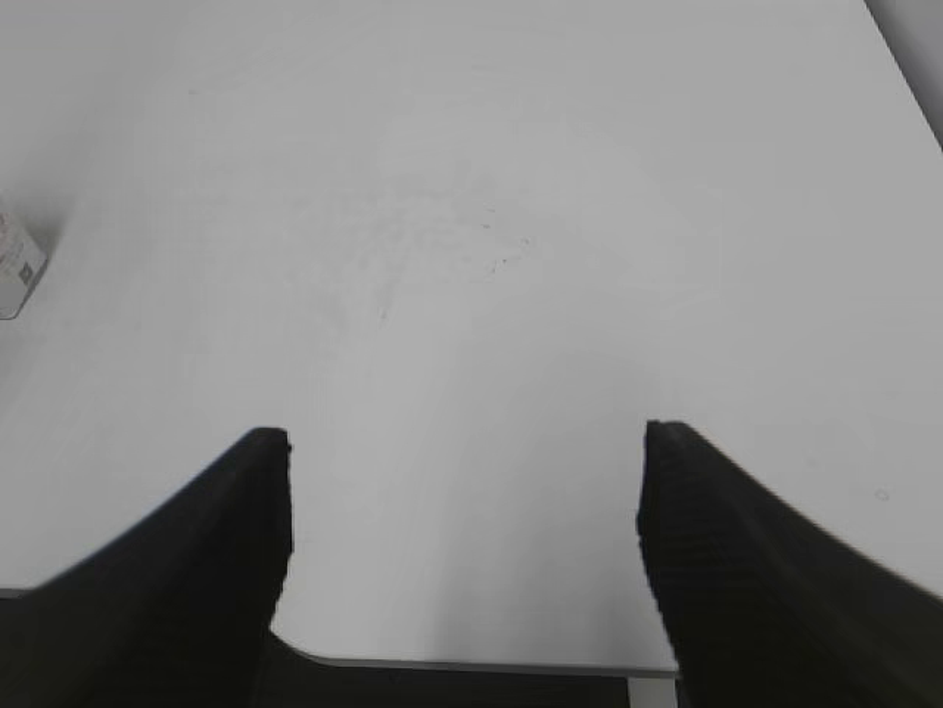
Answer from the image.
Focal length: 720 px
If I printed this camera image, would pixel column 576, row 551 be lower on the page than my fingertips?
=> yes
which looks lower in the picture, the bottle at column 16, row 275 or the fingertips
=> the fingertips
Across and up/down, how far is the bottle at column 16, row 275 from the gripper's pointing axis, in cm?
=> left: 26.1 centimetres; down: 7.7 centimetres
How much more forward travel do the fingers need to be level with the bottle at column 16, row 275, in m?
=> 0.312 metres
